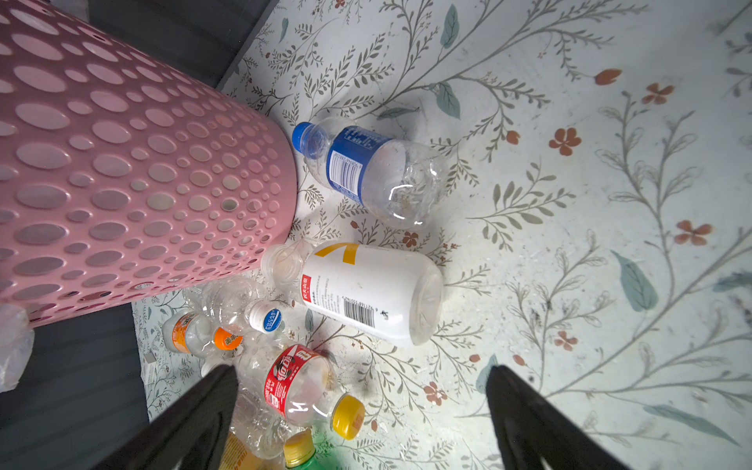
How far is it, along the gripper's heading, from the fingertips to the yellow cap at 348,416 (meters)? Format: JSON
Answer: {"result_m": 0.073}
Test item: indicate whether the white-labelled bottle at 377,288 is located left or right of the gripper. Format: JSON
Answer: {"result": "right"}
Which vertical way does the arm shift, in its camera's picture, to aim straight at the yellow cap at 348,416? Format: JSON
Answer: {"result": "down"}
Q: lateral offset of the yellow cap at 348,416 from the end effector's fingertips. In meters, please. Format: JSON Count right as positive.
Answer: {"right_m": -0.010}
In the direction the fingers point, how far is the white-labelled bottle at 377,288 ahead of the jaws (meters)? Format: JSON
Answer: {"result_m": 0.082}
